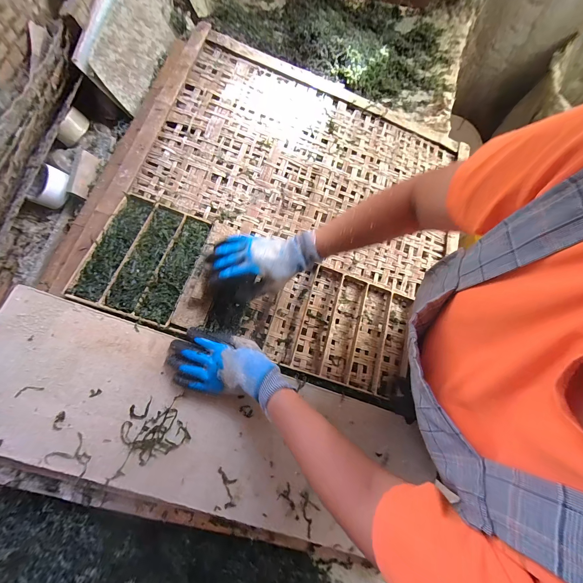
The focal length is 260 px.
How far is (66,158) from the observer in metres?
0.586

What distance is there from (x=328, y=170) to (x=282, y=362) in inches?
18.17

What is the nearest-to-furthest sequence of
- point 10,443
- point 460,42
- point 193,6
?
point 10,443, point 193,6, point 460,42

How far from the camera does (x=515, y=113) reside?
1214mm

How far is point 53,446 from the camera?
1.342 feet

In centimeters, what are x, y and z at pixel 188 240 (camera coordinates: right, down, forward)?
(-20.8, -10.3, 53.1)

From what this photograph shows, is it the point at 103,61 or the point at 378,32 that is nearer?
the point at 103,61

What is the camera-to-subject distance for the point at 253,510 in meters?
0.436

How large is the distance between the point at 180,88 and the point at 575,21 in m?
1.353

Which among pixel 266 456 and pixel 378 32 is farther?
pixel 378 32

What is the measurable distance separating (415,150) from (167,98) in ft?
2.073

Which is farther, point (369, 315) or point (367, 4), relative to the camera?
point (367, 4)

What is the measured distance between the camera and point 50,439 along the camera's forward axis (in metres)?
0.410

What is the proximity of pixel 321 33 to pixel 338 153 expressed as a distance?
400 mm

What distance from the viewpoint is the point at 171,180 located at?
571mm

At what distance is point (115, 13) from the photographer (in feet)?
1.749

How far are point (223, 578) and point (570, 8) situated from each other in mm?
1845

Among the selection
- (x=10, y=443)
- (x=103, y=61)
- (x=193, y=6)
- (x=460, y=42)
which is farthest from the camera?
(x=460, y=42)

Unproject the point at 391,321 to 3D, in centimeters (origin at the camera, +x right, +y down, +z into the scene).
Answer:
(22.7, 6.9, 59.9)

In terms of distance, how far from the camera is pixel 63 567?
46.2 cm

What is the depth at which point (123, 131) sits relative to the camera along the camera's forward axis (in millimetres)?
620

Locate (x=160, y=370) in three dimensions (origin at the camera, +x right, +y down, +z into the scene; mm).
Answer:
(-226, 136, 455)

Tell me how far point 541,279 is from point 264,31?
102.7 cm
